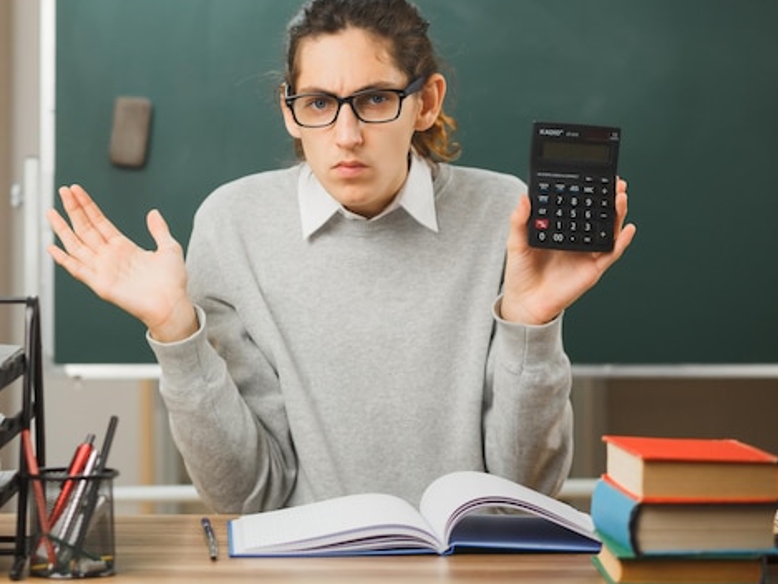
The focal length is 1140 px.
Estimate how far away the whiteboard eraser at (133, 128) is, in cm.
257.6
